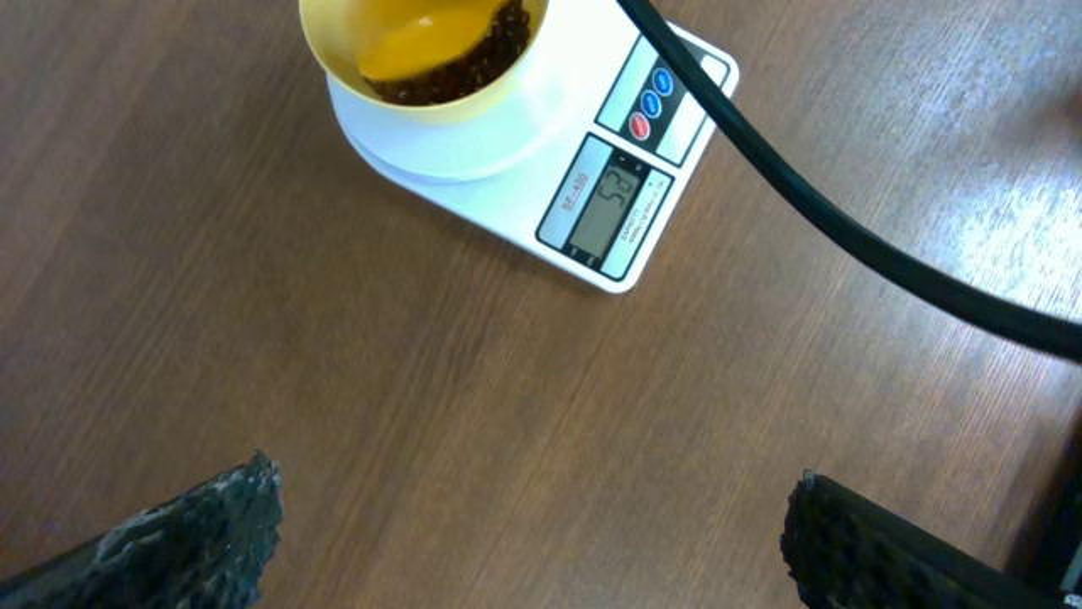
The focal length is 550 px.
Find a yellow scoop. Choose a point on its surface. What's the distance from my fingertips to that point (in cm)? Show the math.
Where the fingertips would meet: pixel (536, 499), depth ≈ 9.5 cm
Yellow scoop: pixel (415, 32), depth ≈ 25.6 cm
Forward = object depth - fingertip depth = 25.6 - 9.5 = 16.1 cm
Right of the fingertips ≈ -5.9 cm
Down from the fingertips ≈ -16.2 cm
Straight-line distance = sqrt(forward^2 + right^2 + down^2) = sqrt(16.1^2 + (-5.9)^2 + (-16.2)^2) = 23.6 cm
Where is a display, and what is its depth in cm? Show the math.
Position in the image: (617, 186)
Edges: (584, 251), (627, 171)
Span in pixels = sqrt((627 - 584)^2 + (251 - 171)^2) = 91 px
Actual span ≈ 5.1 cm
Depth = focal length * actual span / span in pixels = 550 * 5.1 / 91 = 30.8 cm
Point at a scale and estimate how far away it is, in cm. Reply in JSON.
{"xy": [565, 170], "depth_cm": 30.6}
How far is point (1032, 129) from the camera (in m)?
0.31
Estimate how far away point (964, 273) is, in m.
0.31
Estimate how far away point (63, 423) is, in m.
0.34
